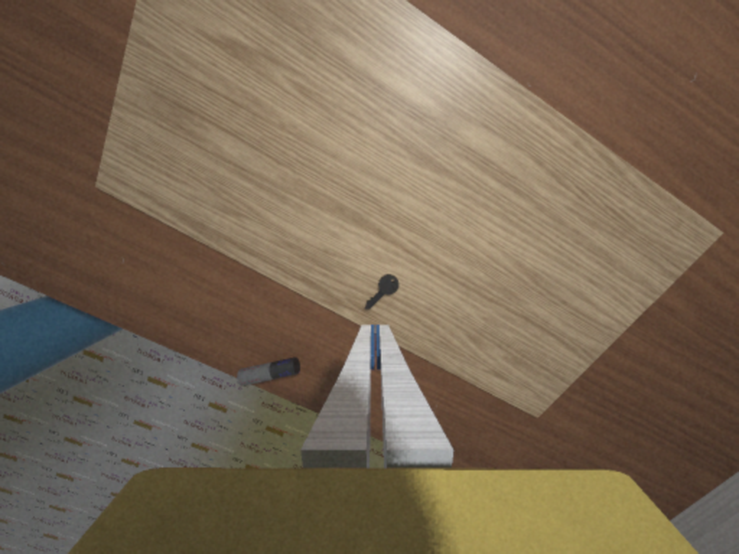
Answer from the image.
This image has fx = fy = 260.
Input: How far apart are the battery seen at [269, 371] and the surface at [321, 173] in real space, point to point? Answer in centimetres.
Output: Roughly 20.7cm
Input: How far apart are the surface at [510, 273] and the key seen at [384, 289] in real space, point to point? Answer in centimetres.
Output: Roughly 12.2cm
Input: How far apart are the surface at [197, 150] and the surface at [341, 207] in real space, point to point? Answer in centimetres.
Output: Roughly 13.2cm
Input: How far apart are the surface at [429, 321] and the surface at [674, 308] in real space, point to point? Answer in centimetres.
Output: Roughly 24.5cm
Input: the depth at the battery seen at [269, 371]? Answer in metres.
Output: Roughly 0.272m
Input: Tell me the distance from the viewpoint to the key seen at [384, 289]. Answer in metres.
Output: Roughly 0.252m
